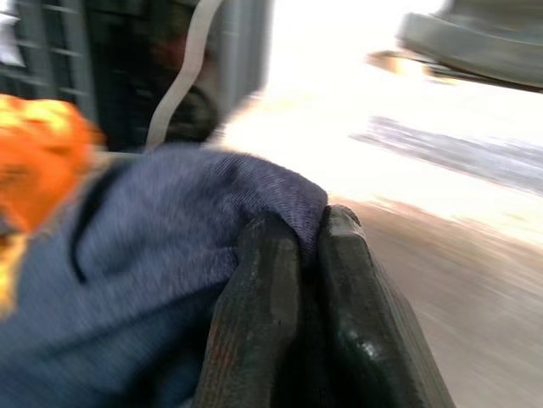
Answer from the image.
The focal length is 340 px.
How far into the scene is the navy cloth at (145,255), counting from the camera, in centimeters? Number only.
8.7
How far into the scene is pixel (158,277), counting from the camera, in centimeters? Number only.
8.2
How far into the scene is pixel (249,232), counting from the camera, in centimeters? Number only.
8.0
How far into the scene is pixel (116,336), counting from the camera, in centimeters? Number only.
8.0
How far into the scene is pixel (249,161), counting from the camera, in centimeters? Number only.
9.2
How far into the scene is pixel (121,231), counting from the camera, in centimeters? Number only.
9.0
